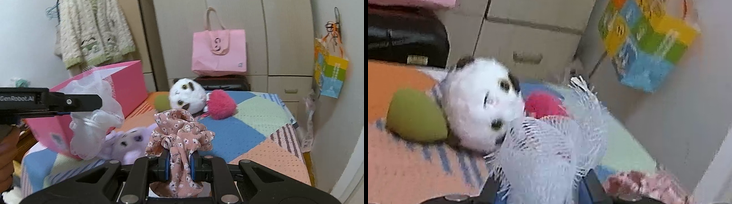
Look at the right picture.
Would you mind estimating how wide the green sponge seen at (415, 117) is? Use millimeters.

approximately 50 mm

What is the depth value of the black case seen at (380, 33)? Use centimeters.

approximately 87.1 cm

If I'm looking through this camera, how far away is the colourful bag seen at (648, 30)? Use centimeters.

approximately 93.8 cm

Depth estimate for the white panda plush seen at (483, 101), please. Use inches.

approximately 13.0 in

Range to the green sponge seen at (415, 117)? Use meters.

approximately 0.332 m

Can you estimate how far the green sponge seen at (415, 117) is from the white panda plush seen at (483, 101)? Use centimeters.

approximately 5.7 cm

